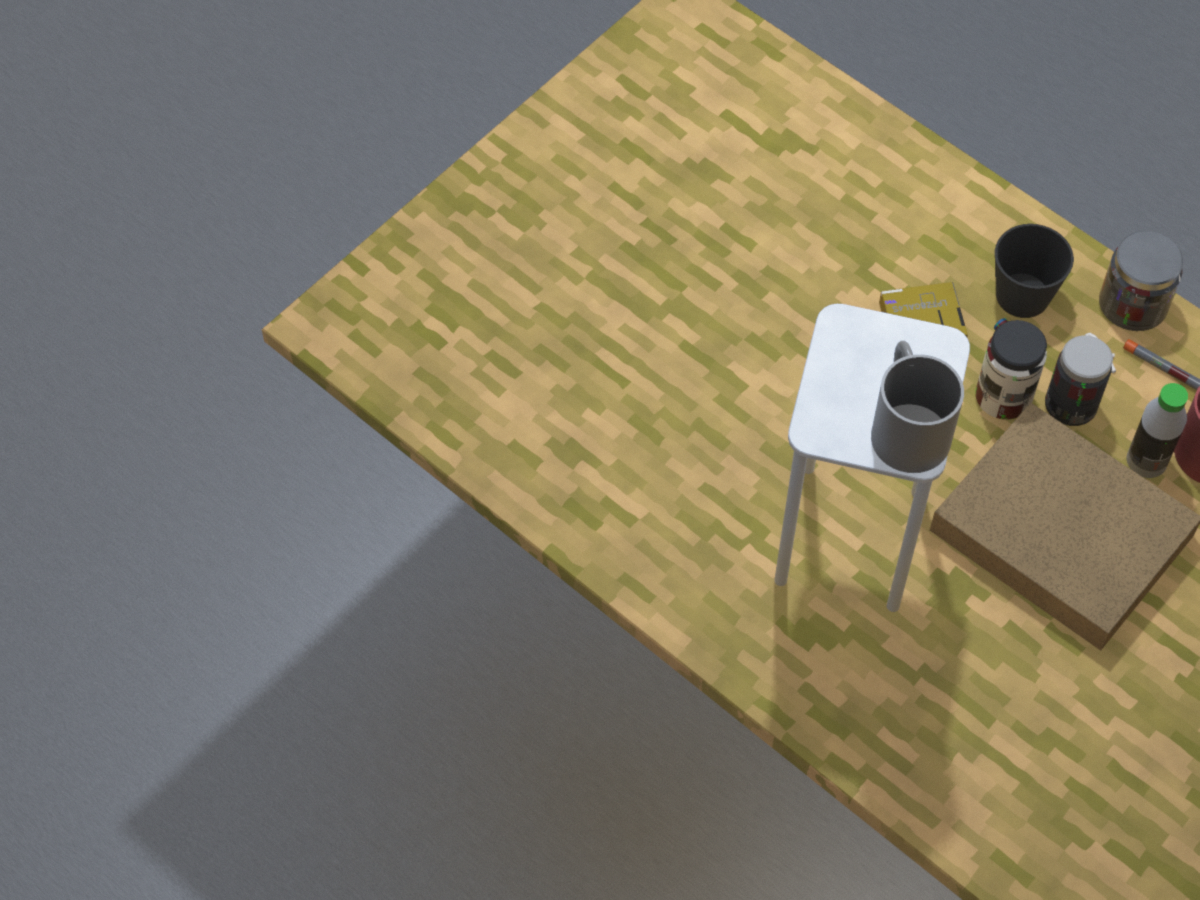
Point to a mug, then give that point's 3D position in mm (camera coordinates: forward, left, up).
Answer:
[916, 411], at (2296, -314, 38)

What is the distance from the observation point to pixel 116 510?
355.9cm

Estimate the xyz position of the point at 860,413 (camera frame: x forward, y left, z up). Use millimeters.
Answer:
(2299, -259, 36)

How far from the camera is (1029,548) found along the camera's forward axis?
99.37 inches

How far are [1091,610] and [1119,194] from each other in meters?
1.549

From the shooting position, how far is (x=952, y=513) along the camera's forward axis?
2.546 meters

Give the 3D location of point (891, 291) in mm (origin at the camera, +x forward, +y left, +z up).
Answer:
(2717, -342, 186)

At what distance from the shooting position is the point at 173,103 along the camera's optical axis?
12.997 feet

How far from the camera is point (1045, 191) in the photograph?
12.715 feet

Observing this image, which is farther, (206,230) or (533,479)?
(206,230)

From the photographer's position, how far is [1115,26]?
405.8cm

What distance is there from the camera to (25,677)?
3417mm

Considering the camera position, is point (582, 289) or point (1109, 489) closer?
point (1109, 489)

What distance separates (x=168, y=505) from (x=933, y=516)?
56.85 inches

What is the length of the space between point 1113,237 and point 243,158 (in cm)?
145.9

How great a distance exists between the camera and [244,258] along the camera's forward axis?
3.799 metres

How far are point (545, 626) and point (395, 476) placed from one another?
349mm

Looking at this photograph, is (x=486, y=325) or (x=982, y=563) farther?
(x=486, y=325)

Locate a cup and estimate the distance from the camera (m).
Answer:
(1030, 268), 2.748 m
